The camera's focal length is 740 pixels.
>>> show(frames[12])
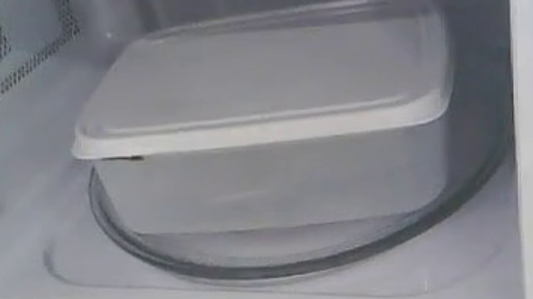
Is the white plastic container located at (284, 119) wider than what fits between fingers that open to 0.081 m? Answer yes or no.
Yes
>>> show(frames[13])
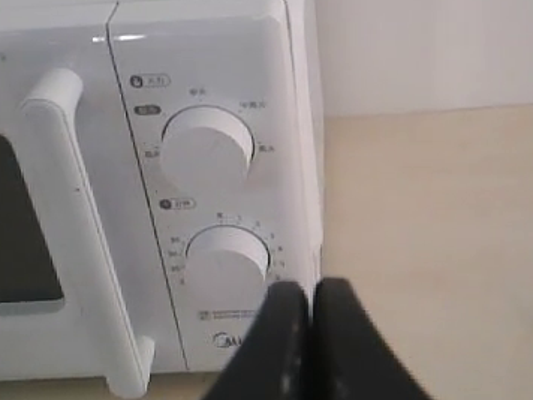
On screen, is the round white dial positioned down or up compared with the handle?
Up
